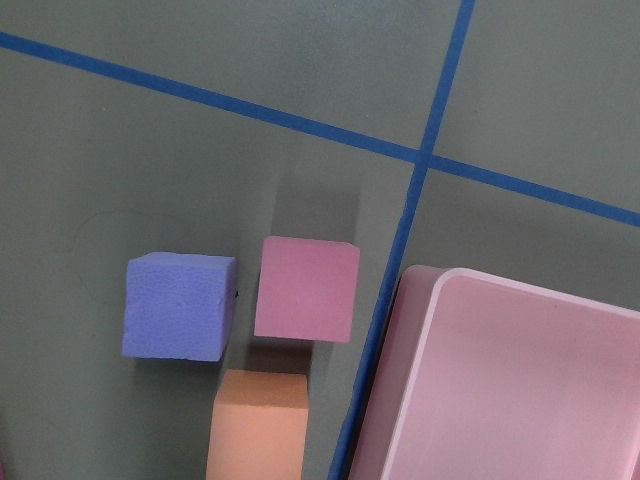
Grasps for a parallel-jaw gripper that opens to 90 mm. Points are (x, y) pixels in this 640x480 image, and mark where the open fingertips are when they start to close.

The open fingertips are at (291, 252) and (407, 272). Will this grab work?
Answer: No

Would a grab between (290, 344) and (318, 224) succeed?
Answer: Yes

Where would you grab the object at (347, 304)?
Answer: [[245, 279], [365, 289]]

